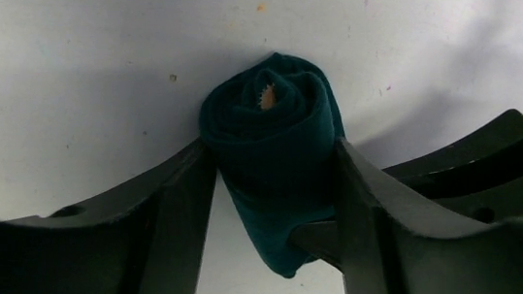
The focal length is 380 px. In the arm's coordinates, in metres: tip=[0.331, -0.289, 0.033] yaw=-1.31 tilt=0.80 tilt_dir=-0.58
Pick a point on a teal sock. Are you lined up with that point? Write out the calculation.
Teal sock: at (271, 125)
Where the gripper would land, going straight down: (273, 143)
Gap right in the image ≈ -0.007 m
Gap up in the image ≈ 0.014 m
Image right, in the arm's axes = (cos(yaw), sin(yaw)) = (cos(-1.31), sin(-1.31)) = (0.258, -0.966)
Image up, in the arm's axes = (-sin(yaw), cos(yaw)) = (0.966, 0.258)
Move = gap right × image right + gap up × image up = -0.007 × (0.258, -0.966) + 0.014 × (0.966, 0.258) = (0.012, 0.010) m
New position = tip + move = (0.331, -0.289) + (0.012, 0.010) = (0.343, -0.279) m
Length of the move = √(0.012² + 0.010²) = 0.016 m
Lined up (within 0.02 m)? 0.016 < 0.02, so yes
